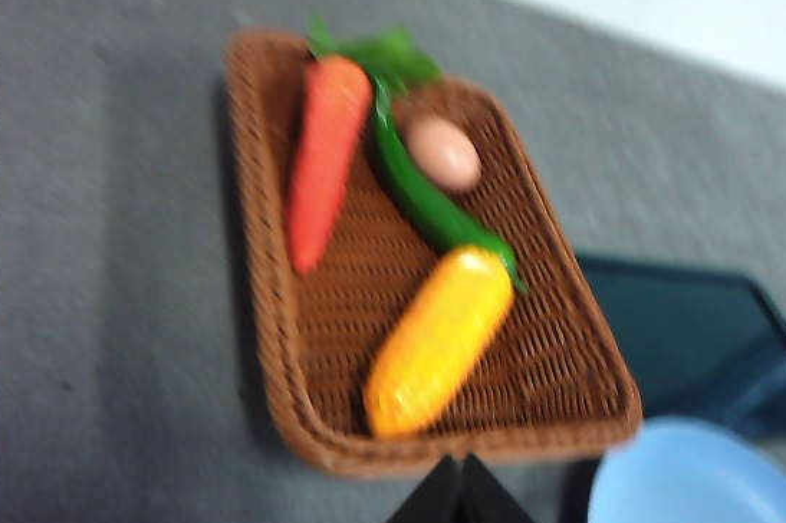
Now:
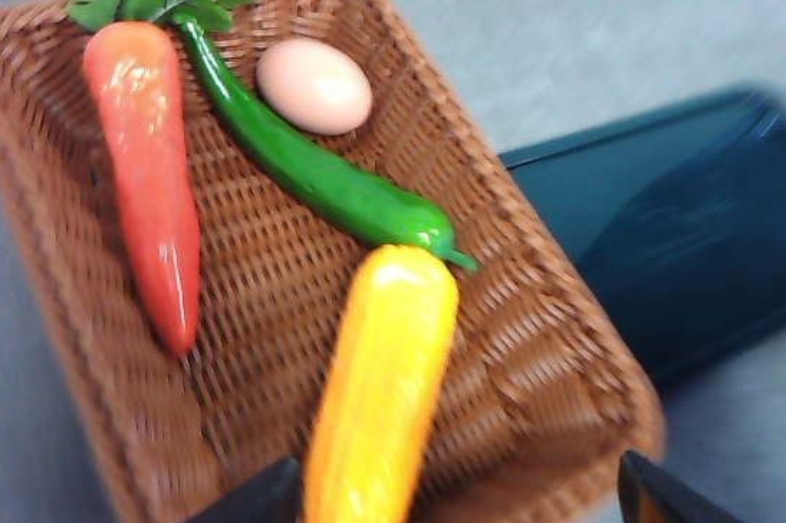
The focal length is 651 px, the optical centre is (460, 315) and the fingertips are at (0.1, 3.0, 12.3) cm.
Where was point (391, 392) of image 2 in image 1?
[456, 327]
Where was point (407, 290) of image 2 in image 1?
[480, 275]
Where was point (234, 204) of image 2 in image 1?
[360, 204]
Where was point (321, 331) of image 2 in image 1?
[397, 299]
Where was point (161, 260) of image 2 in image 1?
[313, 206]
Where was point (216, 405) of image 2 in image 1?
[311, 317]
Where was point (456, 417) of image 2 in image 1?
[478, 393]
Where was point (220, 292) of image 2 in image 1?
[334, 251]
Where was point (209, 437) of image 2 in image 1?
[301, 332]
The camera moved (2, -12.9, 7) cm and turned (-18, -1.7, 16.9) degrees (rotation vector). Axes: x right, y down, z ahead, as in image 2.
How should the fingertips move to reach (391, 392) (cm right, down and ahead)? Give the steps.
Same point in image 1: (456, 327)
Lens distortion: small
Without the rotation = (456, 327) rotated by (18, 1.7, -16.9) degrees = (448, 118)
Parallax in y = 118 - 392 = -274 px
Pixels from centre = 118 - 315 = -197 px
Depth = (focal length · move down - pixels from centre · move ahead) / parallax = (651 · (-12.9) - (-197) · 7) / (-274) = (-8397.9 - (-1379)) / (-274) = -7018.9 / (-274) = 25.6 cm
Right of the camera = (x - centre x) · depth / focal length = (391 - 460) · 25.6 / 651 = -2.7 cm
Down from the camera = (y - centre y) · depth / focal length = (392 - 315) · 25.6 / 651 = 3.0 cm
Offset = (right, down, depth) - fingertips = (-2.7, 3.0, 25.6) - (0.1, 3.0, 12.3) = (-2.8, 0.0, 13.3) cm
Would the fingertips close on that exact spot? no
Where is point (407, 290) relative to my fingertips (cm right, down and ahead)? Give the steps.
Same point in image 1: (480, 275)
Lens distortion: small
Without the rotation = (480, 275) rotated by (18, 1.7, -16.9) degrees = (456, 54)
Parallax in y = 54 - 290 = -236 px
Pixels from centre = 54 - 315 = -261 px
Depth = (focal length · move down - pixels from centre · move ahead) / parallax = (651 · (-12.9) - (-261) · 7) / (-236) = (-8397.9 - (-1827)) / (-236) = -6570.9 / (-236) = 27.8 cm
Right of the camera = (x - centre x) · depth / focal length = (407 - 460) · 27.8 / 651 = -2.3 cm
Down from the camera = (y - centre y) · depth / focal length = (290 - 315) · 27.8 / 651 = -1.1 cm
Offset = (right, down, depth) - fingertips = (-2.3, -1.1, 27.8) - (0.1, 3.0, 12.3) = (-2.4, -4.1, 15.5) cm
Would the fingertips close on that exact spot? no
